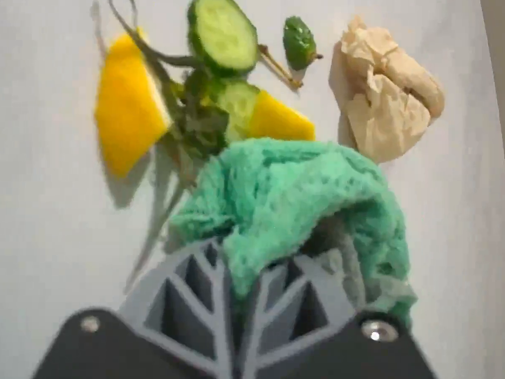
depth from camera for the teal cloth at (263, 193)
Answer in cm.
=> 10.8cm
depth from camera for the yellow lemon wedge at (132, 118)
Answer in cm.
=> 9.2cm
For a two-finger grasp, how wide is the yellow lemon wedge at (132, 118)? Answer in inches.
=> 0.6in
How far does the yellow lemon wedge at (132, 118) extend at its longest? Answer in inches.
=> 1.0in
